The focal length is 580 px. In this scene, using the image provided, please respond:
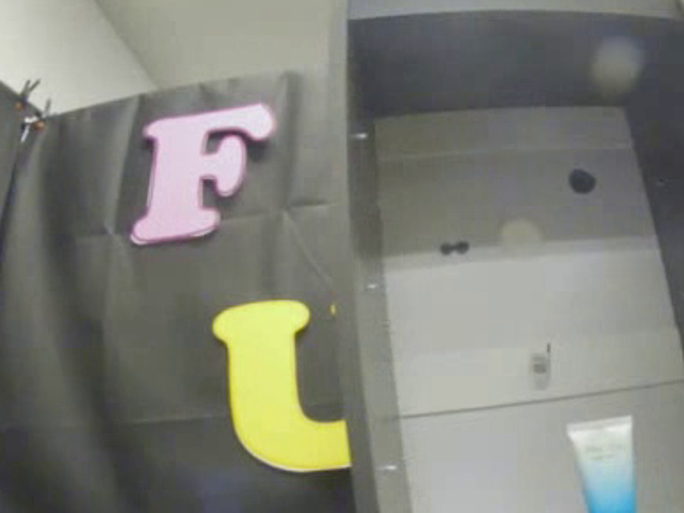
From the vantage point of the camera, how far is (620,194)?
29.58 inches

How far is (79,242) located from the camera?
1134 mm

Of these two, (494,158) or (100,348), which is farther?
(100,348)

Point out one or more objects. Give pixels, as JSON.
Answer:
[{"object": "tall grey cabinet", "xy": [391, 407]}]

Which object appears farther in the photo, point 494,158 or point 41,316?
point 41,316

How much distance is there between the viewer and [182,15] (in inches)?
100.46

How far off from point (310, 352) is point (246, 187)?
436mm

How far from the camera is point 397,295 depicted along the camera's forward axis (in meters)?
0.740

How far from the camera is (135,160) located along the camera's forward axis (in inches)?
48.77

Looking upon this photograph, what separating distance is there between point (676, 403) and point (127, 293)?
3.197 ft

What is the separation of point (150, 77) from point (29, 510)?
2.772 meters

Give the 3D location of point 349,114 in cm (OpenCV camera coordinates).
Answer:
(0.1, -14.5, 49.9)

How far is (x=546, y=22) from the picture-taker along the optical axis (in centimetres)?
58.0

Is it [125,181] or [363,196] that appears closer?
[363,196]

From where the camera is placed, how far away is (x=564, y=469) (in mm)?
606

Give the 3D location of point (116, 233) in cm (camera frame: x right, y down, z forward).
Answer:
(-48.2, -6.9, 114.2)

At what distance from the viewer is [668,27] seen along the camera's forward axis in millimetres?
548

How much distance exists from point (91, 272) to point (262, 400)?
484mm
